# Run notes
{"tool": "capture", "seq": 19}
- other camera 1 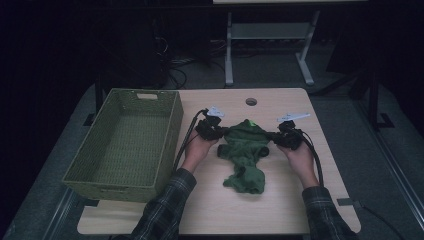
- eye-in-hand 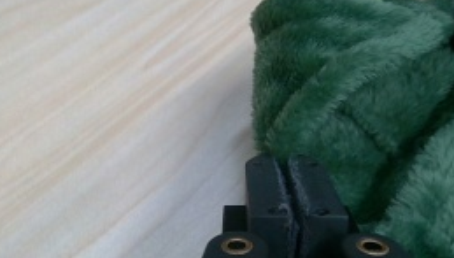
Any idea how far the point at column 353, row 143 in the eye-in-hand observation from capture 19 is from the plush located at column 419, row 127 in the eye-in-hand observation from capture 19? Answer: about 34 millimetres
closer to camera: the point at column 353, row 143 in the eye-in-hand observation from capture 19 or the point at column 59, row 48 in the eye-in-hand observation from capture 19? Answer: the point at column 353, row 143 in the eye-in-hand observation from capture 19
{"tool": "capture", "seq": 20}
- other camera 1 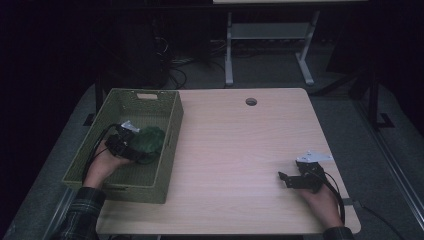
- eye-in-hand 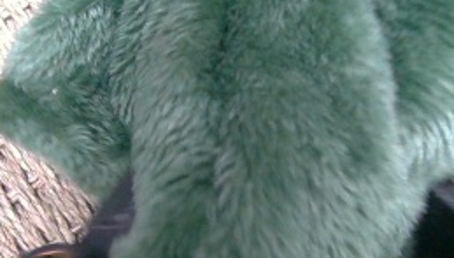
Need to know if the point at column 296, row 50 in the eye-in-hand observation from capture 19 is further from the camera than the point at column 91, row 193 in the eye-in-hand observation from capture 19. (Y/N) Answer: N
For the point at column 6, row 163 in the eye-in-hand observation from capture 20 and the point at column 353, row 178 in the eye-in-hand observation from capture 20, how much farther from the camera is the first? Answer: about 100 millimetres
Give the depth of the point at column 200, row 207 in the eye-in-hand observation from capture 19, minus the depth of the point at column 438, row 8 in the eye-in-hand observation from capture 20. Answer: 94 millimetres
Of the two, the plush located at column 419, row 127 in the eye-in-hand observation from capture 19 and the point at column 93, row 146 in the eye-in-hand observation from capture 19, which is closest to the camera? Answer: the plush located at column 419, row 127 in the eye-in-hand observation from capture 19
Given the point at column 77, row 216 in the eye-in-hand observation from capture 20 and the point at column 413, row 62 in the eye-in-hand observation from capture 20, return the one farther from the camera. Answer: the point at column 77, row 216 in the eye-in-hand observation from capture 20
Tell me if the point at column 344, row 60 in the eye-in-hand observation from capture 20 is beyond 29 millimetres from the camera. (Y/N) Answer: Y
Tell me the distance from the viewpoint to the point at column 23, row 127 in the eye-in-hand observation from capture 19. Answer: about 190 millimetres
